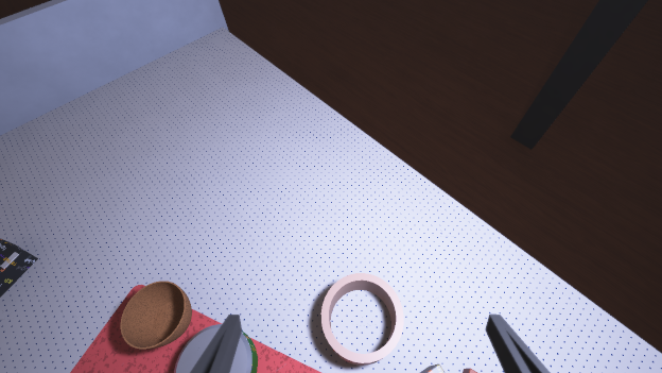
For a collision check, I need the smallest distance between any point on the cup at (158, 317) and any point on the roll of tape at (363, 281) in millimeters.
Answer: 156 mm
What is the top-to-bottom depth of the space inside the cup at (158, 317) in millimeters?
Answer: 45 mm
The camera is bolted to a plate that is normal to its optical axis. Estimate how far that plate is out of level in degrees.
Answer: 31°
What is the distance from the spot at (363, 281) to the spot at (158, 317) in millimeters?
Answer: 264 mm
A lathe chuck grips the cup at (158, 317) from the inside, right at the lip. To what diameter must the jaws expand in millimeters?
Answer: 68 mm
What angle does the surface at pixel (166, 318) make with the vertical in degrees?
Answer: 90°
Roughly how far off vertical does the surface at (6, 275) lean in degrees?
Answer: 1°
